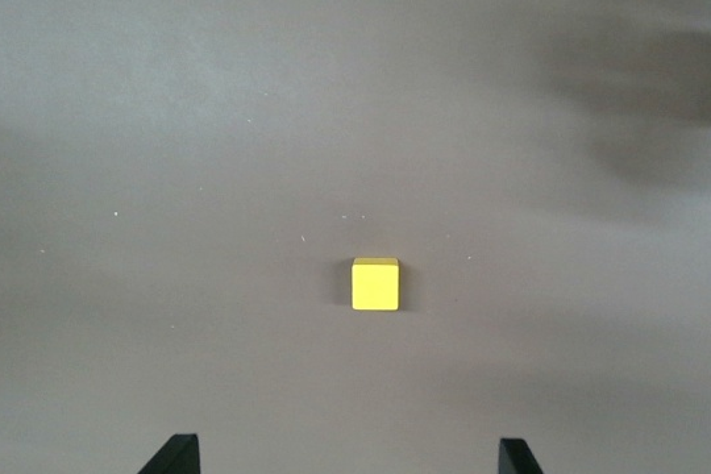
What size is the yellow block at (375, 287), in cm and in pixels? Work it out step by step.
Real size ≈ 5.5 cm
Opposite edges: (375, 258), (375, 310)
Size in pixels = 310 - 258 = 52 px
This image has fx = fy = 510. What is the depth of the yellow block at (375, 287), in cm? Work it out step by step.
Depth = focal length · real size / size in pixels = 510 · 5.5 / 52 = 53.9 cm
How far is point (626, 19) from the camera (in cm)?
54.2
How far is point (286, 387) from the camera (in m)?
0.63
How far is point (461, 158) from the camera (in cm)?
57.2
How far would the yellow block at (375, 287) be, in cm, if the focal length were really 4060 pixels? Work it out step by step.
Depth = focal length · real size / size in pixels = 4060 · 5.5 / 52 = 429.4 cm
